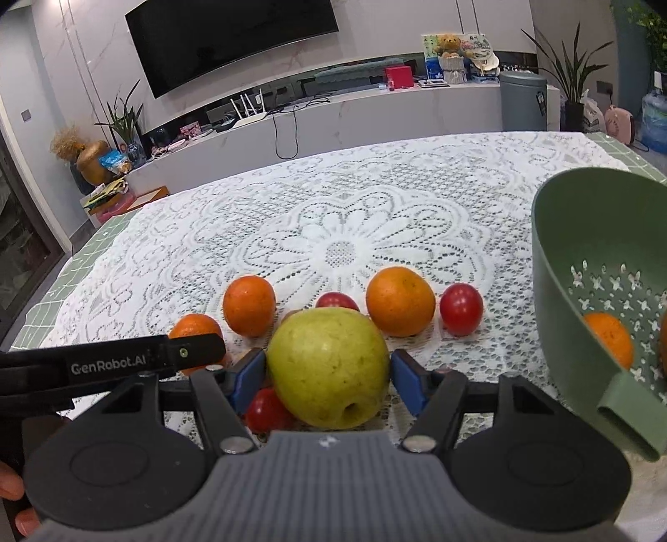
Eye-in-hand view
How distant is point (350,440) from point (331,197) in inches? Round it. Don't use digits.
thirteen inches
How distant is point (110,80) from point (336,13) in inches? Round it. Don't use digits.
sixty-three inches
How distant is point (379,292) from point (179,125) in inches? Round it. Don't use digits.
eighty-nine inches
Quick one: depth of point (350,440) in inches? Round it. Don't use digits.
two inches
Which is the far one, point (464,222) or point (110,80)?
point (110,80)
